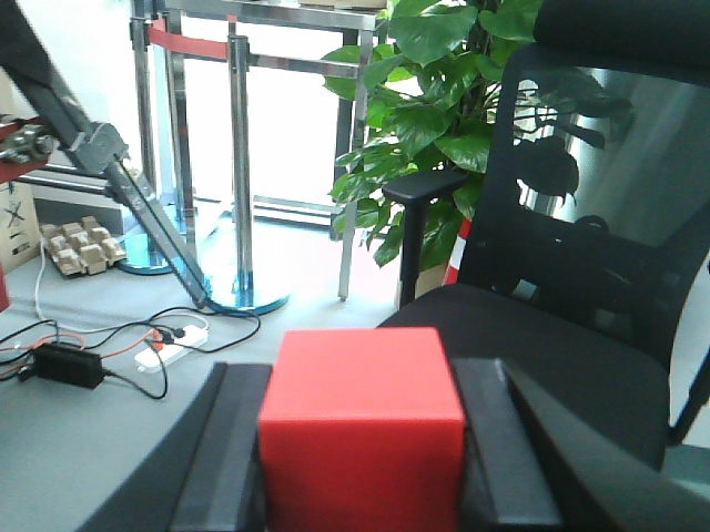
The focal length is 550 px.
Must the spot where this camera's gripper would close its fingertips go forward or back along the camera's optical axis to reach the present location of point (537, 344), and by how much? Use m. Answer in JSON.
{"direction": "forward", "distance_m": 0.898}

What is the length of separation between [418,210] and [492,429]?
3.087ft

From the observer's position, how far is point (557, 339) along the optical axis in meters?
1.038

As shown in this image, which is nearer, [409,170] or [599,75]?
[599,75]

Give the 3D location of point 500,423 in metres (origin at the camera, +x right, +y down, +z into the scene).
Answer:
(0.026, 0.032, 0.100)

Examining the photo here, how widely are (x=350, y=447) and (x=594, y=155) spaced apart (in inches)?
44.61

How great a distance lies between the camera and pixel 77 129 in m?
1.085

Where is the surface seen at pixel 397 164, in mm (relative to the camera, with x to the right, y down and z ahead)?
(115, -220, 1481)

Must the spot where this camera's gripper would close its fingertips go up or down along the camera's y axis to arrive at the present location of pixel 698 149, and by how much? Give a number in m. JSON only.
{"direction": "up", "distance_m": 0.203}

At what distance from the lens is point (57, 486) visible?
122.5cm

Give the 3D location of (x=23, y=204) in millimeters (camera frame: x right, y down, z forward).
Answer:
(-1179, -147, 1963)

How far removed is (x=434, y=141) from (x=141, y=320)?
1.172 metres

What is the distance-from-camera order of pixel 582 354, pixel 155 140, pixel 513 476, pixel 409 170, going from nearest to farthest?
pixel 513 476
pixel 582 354
pixel 409 170
pixel 155 140

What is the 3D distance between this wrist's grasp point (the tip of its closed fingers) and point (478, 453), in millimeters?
31

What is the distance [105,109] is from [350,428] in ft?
7.310

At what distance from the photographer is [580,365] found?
3.175 ft

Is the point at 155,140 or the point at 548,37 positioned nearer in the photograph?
the point at 548,37

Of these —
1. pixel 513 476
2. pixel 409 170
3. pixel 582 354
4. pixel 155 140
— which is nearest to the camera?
pixel 513 476

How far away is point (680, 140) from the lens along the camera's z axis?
100.0 centimetres

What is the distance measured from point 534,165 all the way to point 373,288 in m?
1.045

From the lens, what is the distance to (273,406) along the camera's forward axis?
0.082 metres

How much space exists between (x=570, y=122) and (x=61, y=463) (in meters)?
1.357

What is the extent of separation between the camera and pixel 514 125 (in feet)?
3.742

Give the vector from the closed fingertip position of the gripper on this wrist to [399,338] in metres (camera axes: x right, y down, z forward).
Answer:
(0.010, -0.009, 0.005)

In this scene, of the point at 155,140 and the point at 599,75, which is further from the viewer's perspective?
the point at 155,140

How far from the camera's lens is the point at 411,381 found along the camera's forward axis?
4.35 inches

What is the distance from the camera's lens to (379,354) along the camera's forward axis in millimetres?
107
